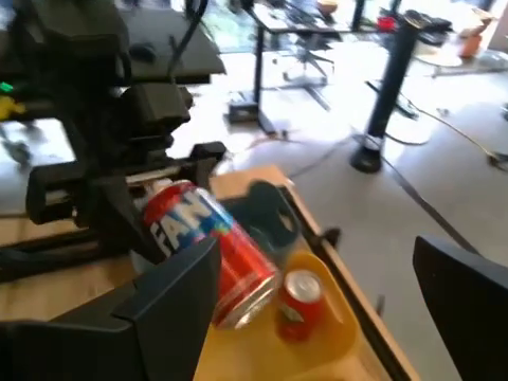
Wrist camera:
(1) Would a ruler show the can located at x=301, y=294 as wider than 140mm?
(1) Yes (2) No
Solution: 2
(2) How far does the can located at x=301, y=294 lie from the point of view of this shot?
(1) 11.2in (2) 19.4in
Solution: 2
